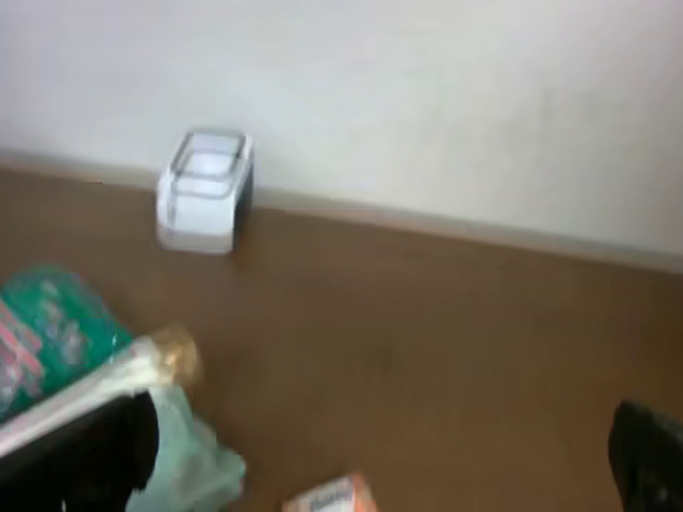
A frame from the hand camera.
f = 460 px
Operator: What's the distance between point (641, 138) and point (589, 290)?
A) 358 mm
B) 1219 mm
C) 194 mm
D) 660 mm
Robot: C
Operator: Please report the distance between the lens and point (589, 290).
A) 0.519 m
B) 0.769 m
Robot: A
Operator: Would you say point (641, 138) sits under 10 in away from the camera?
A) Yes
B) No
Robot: B
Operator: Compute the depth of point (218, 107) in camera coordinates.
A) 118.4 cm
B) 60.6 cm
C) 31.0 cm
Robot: B
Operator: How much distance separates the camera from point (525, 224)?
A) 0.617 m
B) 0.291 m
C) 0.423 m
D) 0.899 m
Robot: A
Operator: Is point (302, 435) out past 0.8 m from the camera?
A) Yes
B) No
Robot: B
